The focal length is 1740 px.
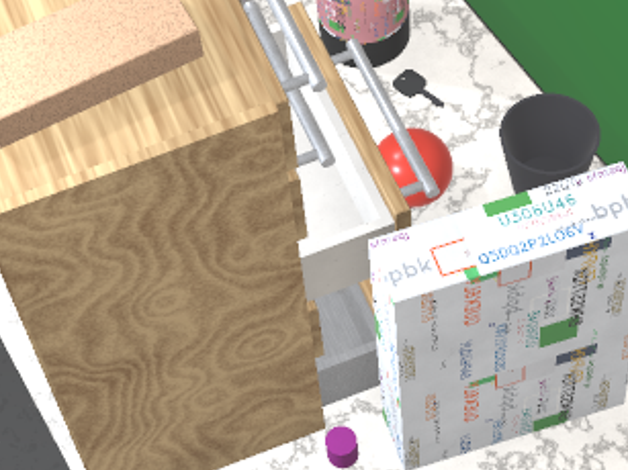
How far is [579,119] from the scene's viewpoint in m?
1.565

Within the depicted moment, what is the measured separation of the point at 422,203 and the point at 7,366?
33.23 inches

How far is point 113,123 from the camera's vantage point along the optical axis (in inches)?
43.35

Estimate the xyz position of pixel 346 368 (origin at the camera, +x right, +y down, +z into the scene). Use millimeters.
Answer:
(26, 110, 1457)

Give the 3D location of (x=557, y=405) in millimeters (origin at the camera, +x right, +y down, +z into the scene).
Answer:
(196, 138, 1454)

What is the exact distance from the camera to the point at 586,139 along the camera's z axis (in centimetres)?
156.9

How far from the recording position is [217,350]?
51.85 inches

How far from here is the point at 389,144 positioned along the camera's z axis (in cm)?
156.8

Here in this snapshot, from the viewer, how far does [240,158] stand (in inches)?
44.20

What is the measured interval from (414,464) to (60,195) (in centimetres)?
50.2

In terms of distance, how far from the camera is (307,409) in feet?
4.775

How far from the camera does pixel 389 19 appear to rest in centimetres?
163.8
